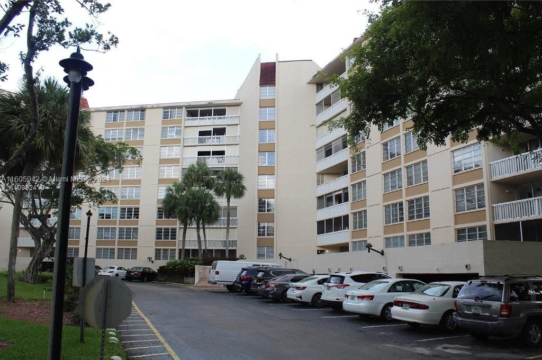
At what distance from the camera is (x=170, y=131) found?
55156mm

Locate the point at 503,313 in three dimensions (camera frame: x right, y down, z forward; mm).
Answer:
(5325, 3054, 10383)

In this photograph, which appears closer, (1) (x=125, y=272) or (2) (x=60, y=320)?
(2) (x=60, y=320)

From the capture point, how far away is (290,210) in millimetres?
45812

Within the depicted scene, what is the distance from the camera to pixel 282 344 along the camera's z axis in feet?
36.0

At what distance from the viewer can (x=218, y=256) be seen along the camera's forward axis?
5012 centimetres

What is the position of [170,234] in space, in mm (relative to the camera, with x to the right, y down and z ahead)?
(-11787, 6404, 52906)

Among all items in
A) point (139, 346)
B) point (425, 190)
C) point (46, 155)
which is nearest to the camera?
point (139, 346)

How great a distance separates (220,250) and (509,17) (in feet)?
145

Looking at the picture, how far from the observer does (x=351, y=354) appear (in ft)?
32.6

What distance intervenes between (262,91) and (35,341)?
42160mm

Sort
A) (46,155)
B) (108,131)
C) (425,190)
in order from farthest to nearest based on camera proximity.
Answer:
(108,131)
(425,190)
(46,155)

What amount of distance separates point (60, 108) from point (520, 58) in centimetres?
1511

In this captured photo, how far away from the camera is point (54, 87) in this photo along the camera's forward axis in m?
17.5

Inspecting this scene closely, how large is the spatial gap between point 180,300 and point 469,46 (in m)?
18.0

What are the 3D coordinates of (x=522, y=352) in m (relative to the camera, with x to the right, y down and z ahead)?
(5.67, 3.90, 10.20)

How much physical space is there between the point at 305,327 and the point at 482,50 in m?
9.12

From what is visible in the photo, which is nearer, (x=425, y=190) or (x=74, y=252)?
(x=425, y=190)

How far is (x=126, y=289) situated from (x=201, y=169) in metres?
40.0

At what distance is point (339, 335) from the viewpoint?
1246 cm

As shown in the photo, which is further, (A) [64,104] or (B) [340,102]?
(B) [340,102]

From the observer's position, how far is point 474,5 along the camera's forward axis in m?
8.33

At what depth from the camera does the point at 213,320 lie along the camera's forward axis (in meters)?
14.9
